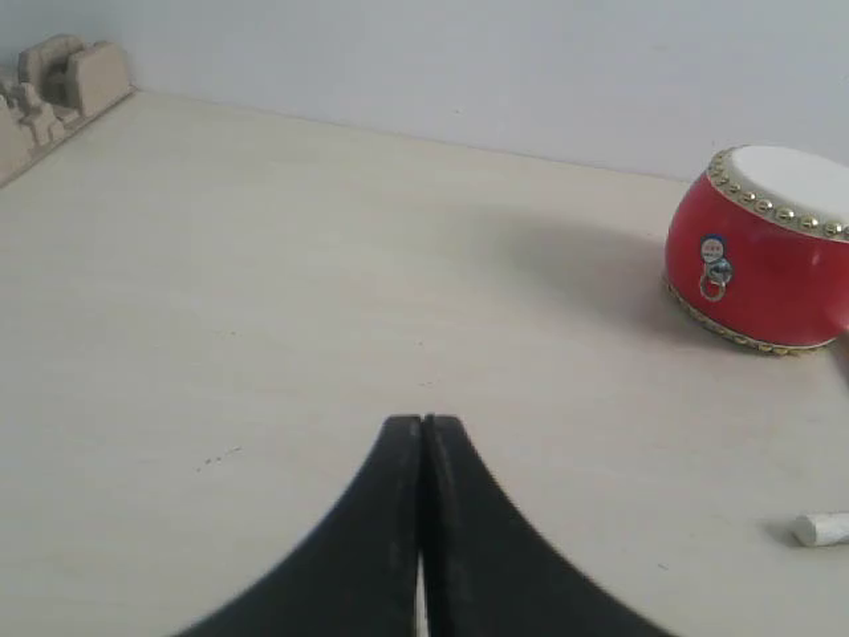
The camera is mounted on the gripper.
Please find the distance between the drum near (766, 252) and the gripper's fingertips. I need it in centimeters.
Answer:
The gap is 35.6 centimeters.
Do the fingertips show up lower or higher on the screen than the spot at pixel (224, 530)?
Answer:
The fingertips are higher in the camera image.
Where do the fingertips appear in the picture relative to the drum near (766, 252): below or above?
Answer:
In the picture, the fingertips are below the drum near (766, 252).
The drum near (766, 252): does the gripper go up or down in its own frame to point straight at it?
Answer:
It's down in the gripper's frame.
